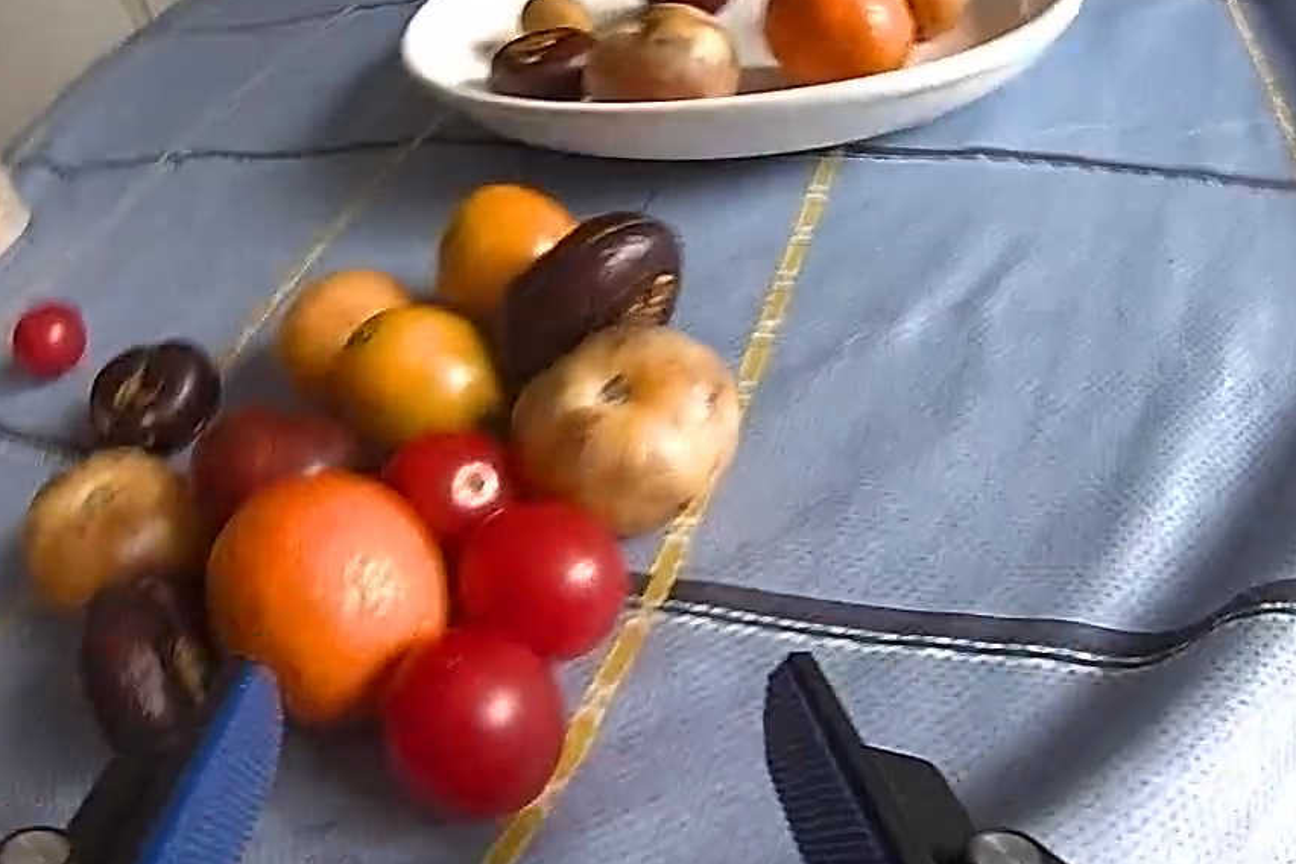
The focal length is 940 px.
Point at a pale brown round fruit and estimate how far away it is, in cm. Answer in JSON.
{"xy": [634, 421], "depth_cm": 17.5}
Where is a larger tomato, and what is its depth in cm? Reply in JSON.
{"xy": [473, 702], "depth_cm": 14.0}
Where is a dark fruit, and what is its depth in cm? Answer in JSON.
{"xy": [152, 401], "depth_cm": 24.1}
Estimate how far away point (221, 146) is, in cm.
40.7
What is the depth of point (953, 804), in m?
0.080
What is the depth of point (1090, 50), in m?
0.280
